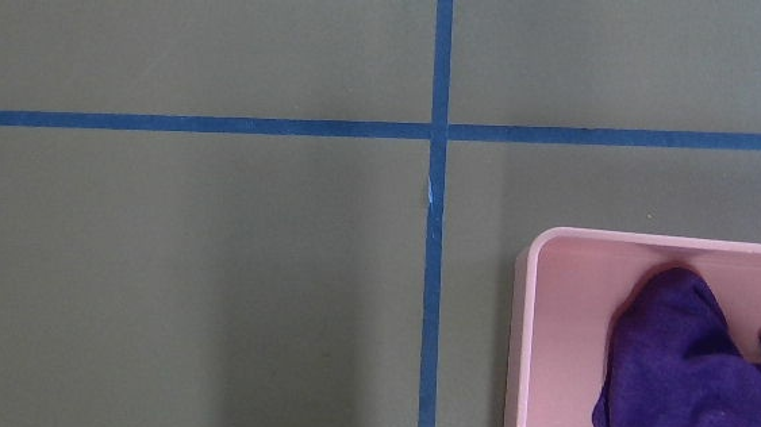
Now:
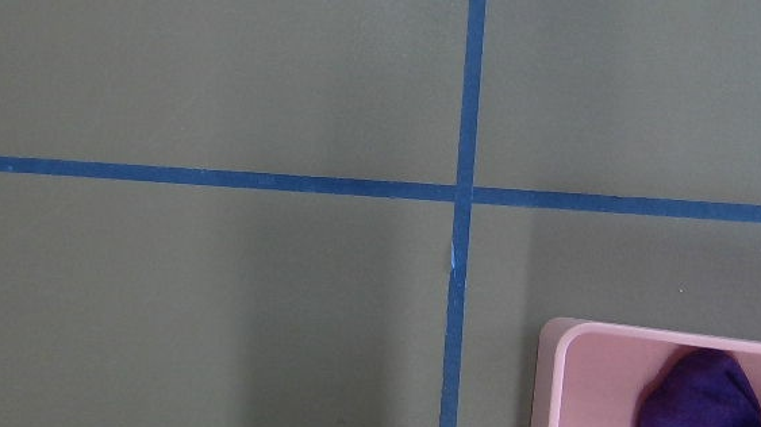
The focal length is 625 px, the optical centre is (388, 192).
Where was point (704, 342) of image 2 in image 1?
[673, 242]
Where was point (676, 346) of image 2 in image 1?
[645, 263]
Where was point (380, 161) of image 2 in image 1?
[357, 102]
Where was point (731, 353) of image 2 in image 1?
[699, 268]
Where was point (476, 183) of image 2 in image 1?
[451, 120]
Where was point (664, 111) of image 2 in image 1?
[628, 46]
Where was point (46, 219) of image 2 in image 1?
[27, 170]
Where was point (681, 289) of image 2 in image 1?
[649, 215]
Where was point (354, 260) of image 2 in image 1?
[335, 198]
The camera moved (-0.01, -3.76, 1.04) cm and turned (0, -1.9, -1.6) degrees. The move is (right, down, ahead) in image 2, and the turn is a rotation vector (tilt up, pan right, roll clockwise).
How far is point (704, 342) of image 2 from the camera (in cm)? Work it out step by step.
Same point in image 1: (673, 242)
Lens distortion: small
With the camera's turn undone = (673, 242) rotated by (0, 1.9, 1.6) degrees = (697, 251)
Parallax in y = 251 - 342 = -91 px
Pixels from centre = 251 - 192 = 59 px
Depth = (focal length · move down - pixels from centre · move ahead) / parallax = (625 · (-3.76) - 59 · 1.04) / (-91) = (-2350 - 61.36) / (-91) = -2411.36 / (-91) = 26.5 cm
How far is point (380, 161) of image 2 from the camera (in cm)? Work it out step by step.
Same point in image 1: (357, 102)
Lens distortion: small
With the camera's turn undone = (357, 102) rotated by (0, 1.9, 1.6) degrees = (380, 102)
Parallax in y = 102 - 161 = -59 px
Pixels from centre = 102 - 192 = -90 px
Depth = (focal length · move down - pixels from centre · move ahead) / parallax = (625 · (-3.76) - (-90) · 1.04) / (-59) = (-2350 - (-93.6)) / (-59) = -2256.4 / (-59) = 38.2 cm
